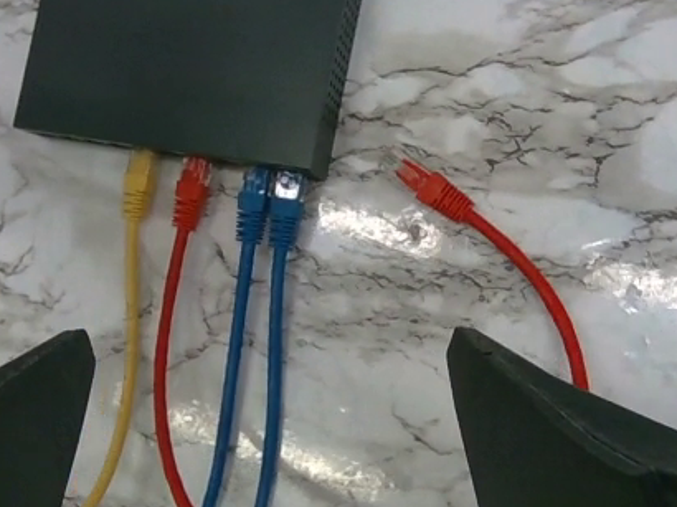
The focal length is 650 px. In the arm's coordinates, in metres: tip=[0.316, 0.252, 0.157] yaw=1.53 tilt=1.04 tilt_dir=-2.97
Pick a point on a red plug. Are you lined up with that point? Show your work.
Red plug: pixel (430, 185)
Spot straight below the gripper: (388, 343)
Error right in the picture ≈ 0.021 m
Error up in the picture ≈ 0.064 m
Picture right, in the arm's axes = (cos(yaw), sin(yaw)) = (cos(1.53), sin(1.53)) = (0.041, 0.999)
Picture up, in the arm's axes = (-sin(yaw), cos(yaw)) = (-0.999, 0.041)
Move = error right × picture right + error up × picture up = 0.021 × (0.041, 0.999) + 0.064 × (-0.999, 0.041) = (-0.063, 0.024) m
New position = tip + move = (0.316, 0.252) + (-0.063, 0.024) = (0.253, 0.276) m
Length of the move = √((-0.063)² + 0.024²) = 0.067 m
Lined up (within 0.02 m)? 0.067 ≥ 0.02, so no
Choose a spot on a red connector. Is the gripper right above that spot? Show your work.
Red connector: pixel (192, 189)
Spot straight below the gripper: (388, 343)
Error right in the picture ≈ -0.084 m
Error up in the picture ≈ 0.071 m
Picture right, in the arm's axes = (cos(yaw), sin(yaw)) = (cos(1.53), sin(1.53)) = (0.041, 0.999)
Picture up, in the arm's axes = (-sin(yaw), cos(yaw)) = (-0.999, 0.041)
Move = error right × picture right + error up × picture up = -0.084 × (0.041, 0.999) + 0.071 × (-0.999, 0.041) = (-0.074, -0.081) m
New position = tip + move = (0.316, 0.252) + (-0.074, -0.081) = (0.242, 0.171) m
Length of the move = √((-0.074)² + (-0.081)²) = 0.110 m
Lined up (within 0.02 m)? 0.110 ≥ 0.02, so no
